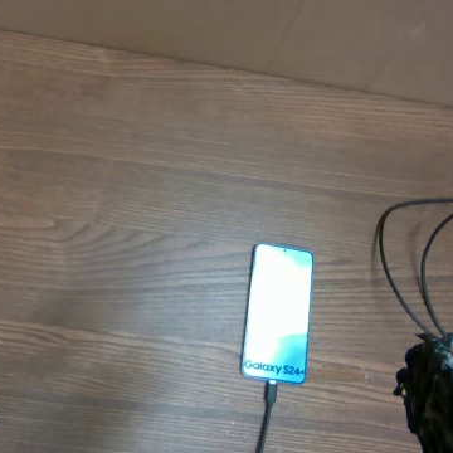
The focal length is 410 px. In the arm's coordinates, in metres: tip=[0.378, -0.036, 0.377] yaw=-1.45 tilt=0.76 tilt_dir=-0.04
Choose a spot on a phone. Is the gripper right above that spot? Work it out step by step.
Phone: at (279, 291)
Going straight down, the gripper lands at: (131, 354)
Gap right in the picture ≈ 0.173 m
Gap up in the picture ≈ 0.074 m
Picture right, in the arm's axes = (cos(yaw), sin(yaw)) = (cos(-1.45), sin(-1.45)) = (0.121, -0.993)
Picture up, in the arm's axes = (-sin(yaw), cos(yaw)) = (0.993, 0.121)
Move = gap right * picture right + gap up * picture up = 0.173 * (0.121, -0.993) + 0.074 * (0.993, 0.121) = (0.094, -0.163) m
Goal = tip + move = (0.378, -0.036) + (0.094, -0.163) = (0.472, -0.199) m
Distance to move = sqrt(0.094^2 + (-0.163)^2) = 0.188 m
Lined up (within 0.02 m)? 0.188 >= 0.02, so no
